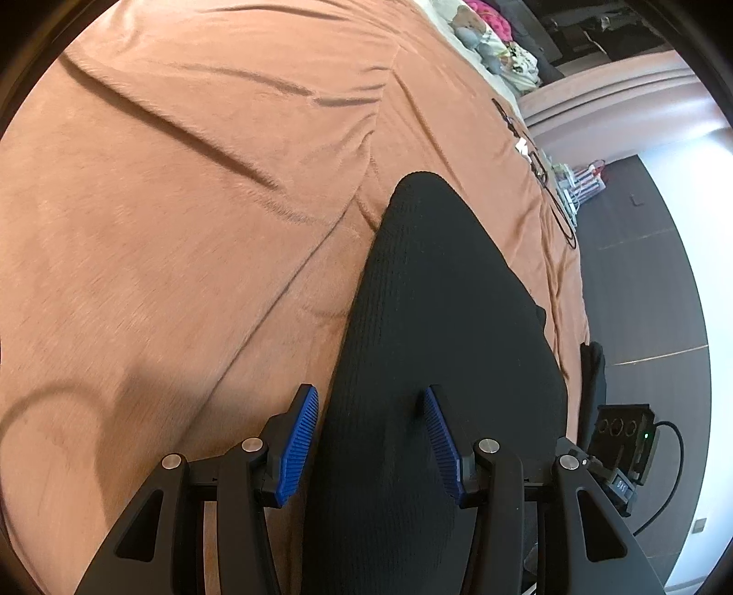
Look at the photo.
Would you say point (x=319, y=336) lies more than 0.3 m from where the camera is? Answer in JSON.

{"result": false}

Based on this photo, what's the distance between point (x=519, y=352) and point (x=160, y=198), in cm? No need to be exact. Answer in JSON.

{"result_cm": 26}

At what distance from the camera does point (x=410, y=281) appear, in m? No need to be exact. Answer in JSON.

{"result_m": 0.15}

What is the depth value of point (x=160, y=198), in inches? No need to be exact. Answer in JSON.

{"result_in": 3}

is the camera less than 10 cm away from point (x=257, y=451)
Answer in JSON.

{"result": true}

